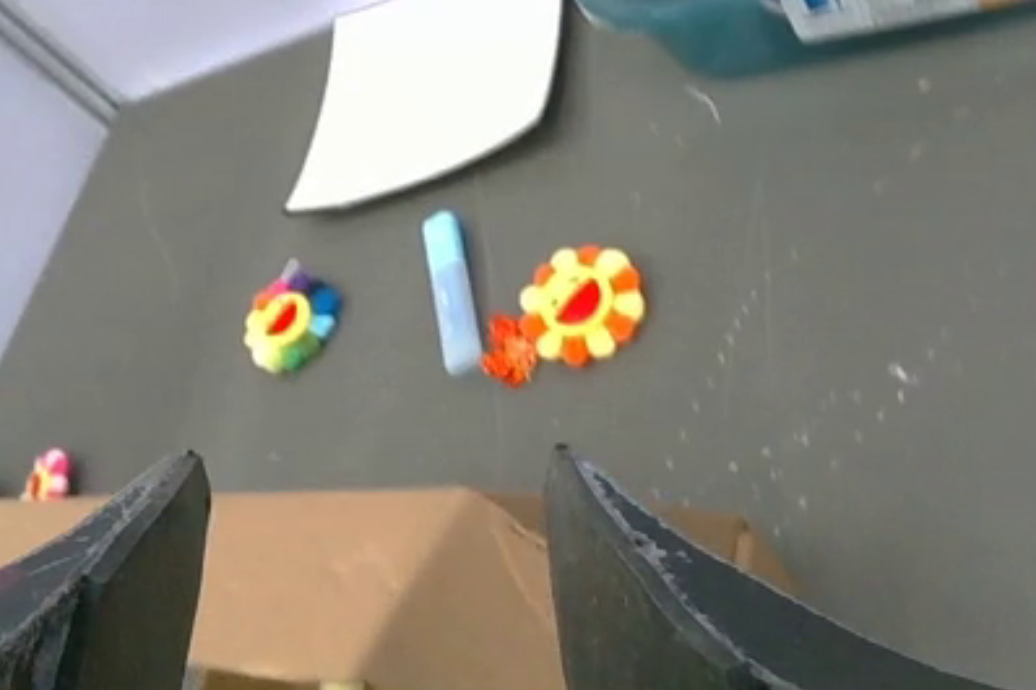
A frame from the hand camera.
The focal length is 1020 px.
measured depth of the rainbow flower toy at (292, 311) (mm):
688
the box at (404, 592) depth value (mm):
221
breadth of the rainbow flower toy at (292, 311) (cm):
7
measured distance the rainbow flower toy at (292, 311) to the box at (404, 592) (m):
0.48
